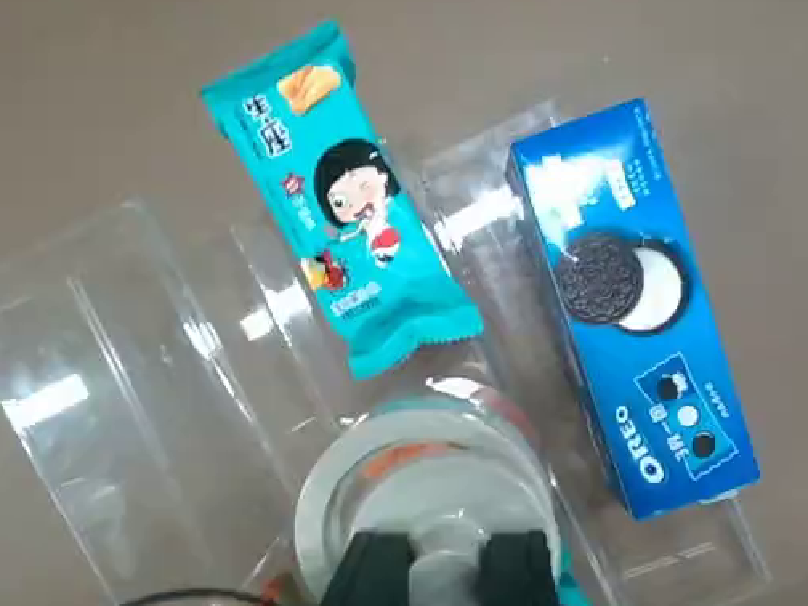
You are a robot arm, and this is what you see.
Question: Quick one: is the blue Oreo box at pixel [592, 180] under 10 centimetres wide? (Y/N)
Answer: Y

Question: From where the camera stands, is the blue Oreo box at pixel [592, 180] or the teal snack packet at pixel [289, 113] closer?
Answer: Closer: the teal snack packet

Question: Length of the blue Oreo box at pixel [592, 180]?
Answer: Around 17 centimetres long.

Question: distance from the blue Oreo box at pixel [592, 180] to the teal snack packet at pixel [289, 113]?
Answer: About 12 centimetres.

